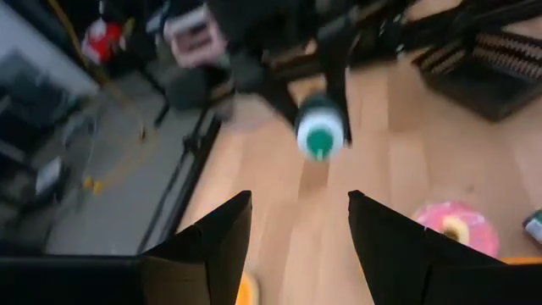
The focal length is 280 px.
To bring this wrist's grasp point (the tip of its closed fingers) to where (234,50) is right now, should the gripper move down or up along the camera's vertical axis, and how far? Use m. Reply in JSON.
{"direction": "up", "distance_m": 0.093}

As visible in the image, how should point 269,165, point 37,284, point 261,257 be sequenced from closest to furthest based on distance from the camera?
1. point 37,284
2. point 261,257
3. point 269,165

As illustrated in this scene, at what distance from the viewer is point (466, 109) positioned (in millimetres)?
401

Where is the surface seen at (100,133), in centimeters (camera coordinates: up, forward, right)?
(28.0, 349.1, -222.2)

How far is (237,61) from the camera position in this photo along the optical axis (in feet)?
0.633

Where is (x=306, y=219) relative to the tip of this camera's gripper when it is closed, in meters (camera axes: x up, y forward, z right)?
(-0.076, 0.302, 0.040)

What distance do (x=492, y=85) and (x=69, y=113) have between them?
4.737m

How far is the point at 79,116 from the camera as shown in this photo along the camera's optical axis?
392.9 centimetres

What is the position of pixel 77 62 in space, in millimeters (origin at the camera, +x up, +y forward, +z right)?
(1326, 3870, -2797)

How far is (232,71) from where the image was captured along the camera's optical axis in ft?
0.637

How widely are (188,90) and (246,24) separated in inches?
2.39

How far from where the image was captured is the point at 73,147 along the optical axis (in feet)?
11.781

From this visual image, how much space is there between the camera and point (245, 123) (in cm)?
61.5

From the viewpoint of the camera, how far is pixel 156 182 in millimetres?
2232

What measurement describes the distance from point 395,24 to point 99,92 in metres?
4.669

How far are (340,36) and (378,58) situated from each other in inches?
16.81

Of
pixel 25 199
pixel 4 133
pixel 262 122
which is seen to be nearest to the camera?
pixel 262 122

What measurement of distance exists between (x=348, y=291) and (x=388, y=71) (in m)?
0.404

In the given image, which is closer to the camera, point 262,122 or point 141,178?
point 262,122

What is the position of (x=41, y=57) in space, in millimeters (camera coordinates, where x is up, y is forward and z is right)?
(1288, 3564, -3054)

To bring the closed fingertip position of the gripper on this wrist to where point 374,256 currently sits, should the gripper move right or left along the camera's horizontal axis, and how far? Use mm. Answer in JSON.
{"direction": "right", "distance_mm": 21}

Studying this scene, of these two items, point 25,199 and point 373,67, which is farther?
point 25,199

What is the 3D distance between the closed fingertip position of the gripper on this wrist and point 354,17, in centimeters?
14.0

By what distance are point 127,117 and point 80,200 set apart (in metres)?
1.194

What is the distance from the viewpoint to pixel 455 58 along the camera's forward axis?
1.474ft

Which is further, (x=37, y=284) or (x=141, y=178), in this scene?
(x=141, y=178)

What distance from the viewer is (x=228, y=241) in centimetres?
7.2
